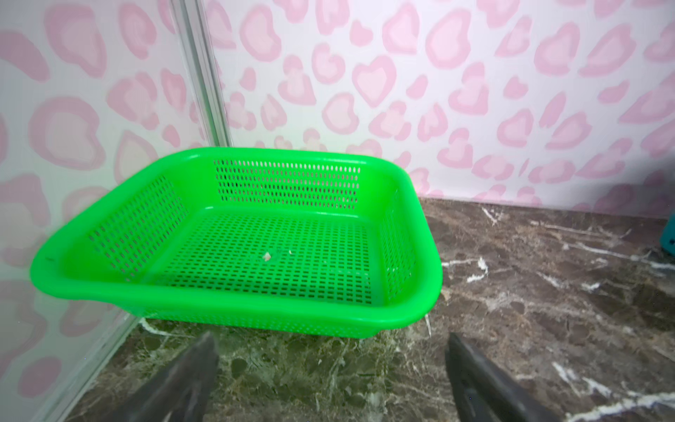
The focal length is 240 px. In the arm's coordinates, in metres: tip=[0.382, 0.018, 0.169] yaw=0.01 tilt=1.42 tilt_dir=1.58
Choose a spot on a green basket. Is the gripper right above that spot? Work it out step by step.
Green basket: at (234, 303)
Where the gripper would land: below the image
Error right in the image ≈ -0.068 m
Error up in the image ≈ 0.062 m
Image right, in the arm's axes = (cos(yaw), sin(yaw)) = (cos(0.01), sin(0.01)) = (1.000, 0.010)
Image up, in the arm's axes = (-sin(yaw), cos(yaw)) = (-0.010, 1.000)
Move = error right × image right + error up × image up = -0.068 × (1.000, 0.010) + 0.062 × (-0.010, 1.000) = (-0.069, 0.061) m
Target = tip + move = (0.382, 0.018) + (-0.069, 0.061) = (0.313, 0.079) m
Length of the move = √((-0.069)² + 0.061²) = 0.092 m
Lined up (within 0.02 m)? 0.092 ≥ 0.02, so no
